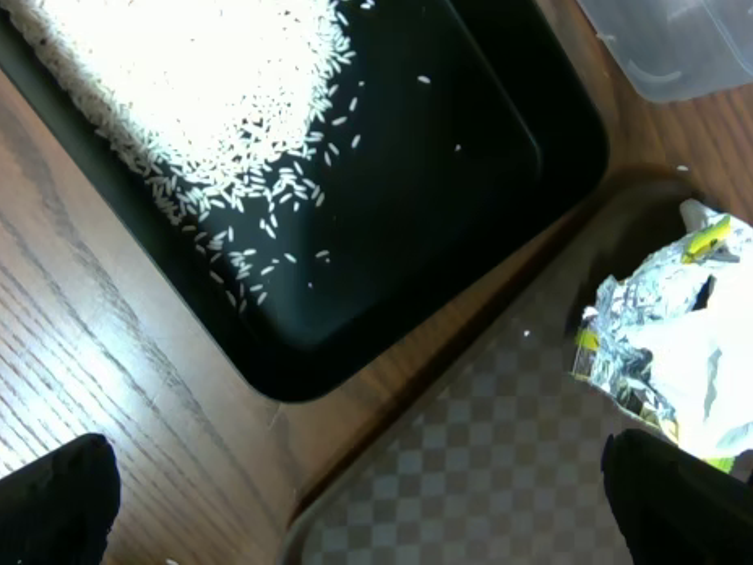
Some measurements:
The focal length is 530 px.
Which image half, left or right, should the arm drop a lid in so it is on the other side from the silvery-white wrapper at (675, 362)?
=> left
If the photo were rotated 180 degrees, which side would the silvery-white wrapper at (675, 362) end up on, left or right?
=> left
